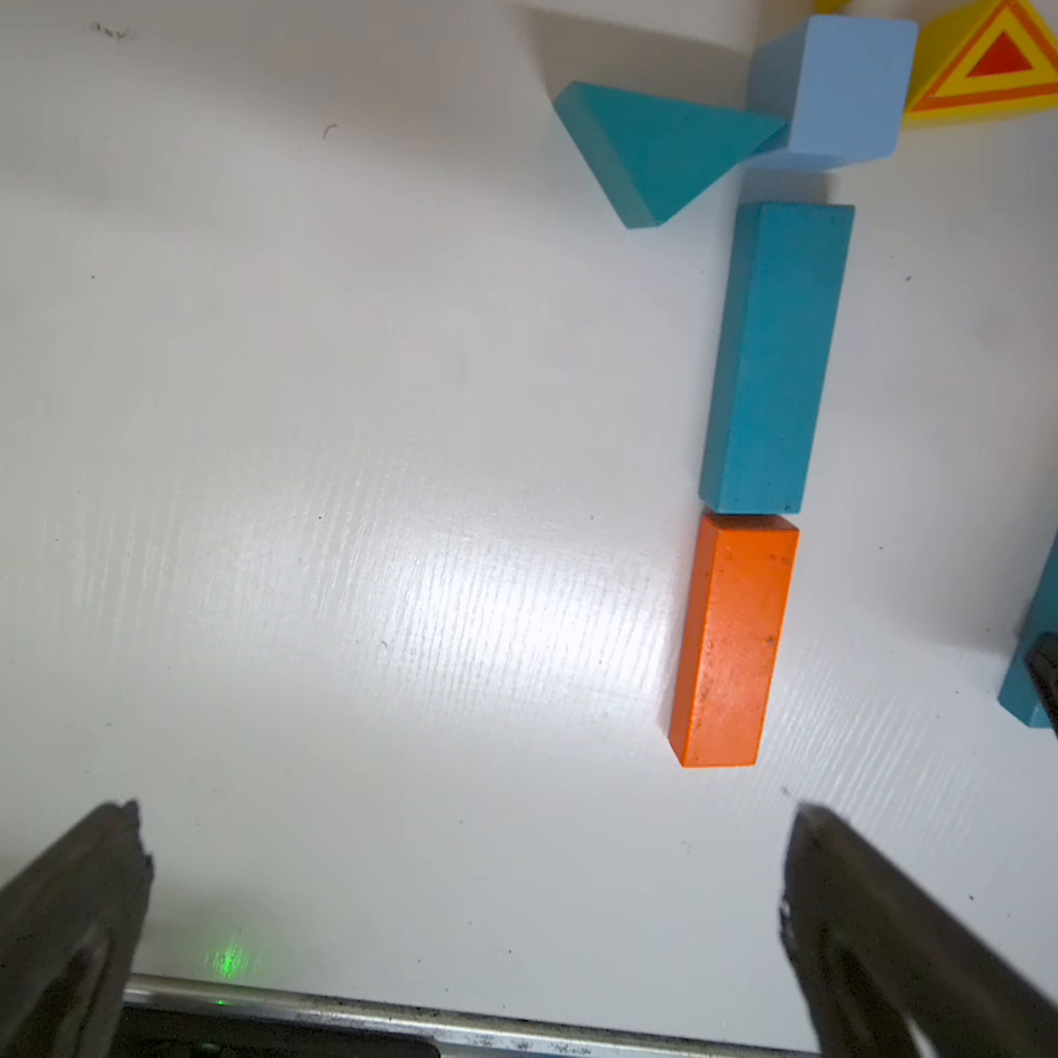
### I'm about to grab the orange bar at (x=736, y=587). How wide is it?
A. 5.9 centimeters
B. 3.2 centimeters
B

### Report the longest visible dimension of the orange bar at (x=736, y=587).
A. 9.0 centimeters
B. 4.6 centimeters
A

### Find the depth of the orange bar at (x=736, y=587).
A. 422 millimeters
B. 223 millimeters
B

